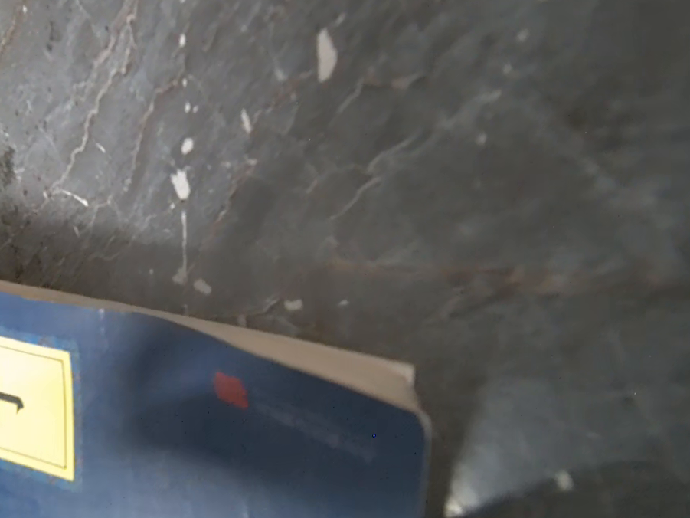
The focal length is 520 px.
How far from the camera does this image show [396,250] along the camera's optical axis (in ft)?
0.30

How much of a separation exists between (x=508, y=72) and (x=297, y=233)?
3.9 centimetres

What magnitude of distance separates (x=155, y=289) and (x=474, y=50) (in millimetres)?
74

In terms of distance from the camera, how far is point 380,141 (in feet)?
0.29

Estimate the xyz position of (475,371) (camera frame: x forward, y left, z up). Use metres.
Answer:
(0.089, -0.019, -0.017)

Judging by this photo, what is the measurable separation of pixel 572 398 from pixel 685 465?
14 millimetres

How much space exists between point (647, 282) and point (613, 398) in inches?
0.62

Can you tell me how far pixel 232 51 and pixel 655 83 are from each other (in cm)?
6.2

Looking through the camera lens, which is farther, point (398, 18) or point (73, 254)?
point (73, 254)

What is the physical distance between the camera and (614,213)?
0.08m

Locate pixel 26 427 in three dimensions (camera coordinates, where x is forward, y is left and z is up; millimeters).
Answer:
(106, 75, -38)

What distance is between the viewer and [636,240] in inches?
3.16

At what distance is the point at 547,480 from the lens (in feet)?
0.29

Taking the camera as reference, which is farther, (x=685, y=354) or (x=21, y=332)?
(x=21, y=332)

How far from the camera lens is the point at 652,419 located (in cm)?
8.3

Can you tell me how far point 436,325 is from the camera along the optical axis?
0.09 metres

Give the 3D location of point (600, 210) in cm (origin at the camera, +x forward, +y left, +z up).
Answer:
(8.1, -3.2, 0.6)

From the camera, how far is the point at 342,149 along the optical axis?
91 millimetres

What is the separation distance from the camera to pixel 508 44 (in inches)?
3.20
